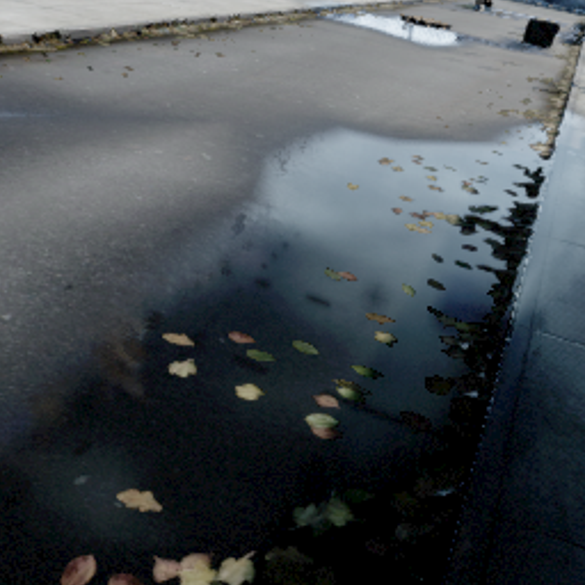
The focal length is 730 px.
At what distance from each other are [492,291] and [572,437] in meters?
2.05

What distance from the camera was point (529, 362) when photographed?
4.26 metres

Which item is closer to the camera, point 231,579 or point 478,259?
point 231,579

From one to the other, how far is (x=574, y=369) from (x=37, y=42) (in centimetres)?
946

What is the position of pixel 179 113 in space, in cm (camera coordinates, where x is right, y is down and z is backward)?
(-132, -218, -882)

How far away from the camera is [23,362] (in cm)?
393

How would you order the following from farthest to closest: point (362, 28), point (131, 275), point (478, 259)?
point (362, 28) > point (478, 259) > point (131, 275)

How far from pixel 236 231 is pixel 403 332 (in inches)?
69.3

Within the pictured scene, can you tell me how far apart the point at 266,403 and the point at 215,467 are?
570mm

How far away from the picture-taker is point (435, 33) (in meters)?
22.0

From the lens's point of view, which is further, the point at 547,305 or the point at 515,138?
the point at 515,138

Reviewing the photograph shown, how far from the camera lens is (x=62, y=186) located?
20.3ft

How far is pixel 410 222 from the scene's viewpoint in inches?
262

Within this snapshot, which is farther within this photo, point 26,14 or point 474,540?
point 26,14

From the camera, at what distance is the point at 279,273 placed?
531 cm

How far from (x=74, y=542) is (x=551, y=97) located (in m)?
14.0

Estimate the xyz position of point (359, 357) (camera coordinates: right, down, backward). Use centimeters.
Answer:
(43, 38, -443)

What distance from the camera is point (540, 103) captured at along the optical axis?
1359 cm

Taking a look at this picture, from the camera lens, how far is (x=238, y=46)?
543 inches

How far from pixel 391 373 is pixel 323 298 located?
94 centimetres

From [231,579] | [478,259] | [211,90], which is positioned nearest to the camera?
[231,579]

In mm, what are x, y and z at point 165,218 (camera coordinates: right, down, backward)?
(-984, -611, -5899)

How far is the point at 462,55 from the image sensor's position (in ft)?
59.6
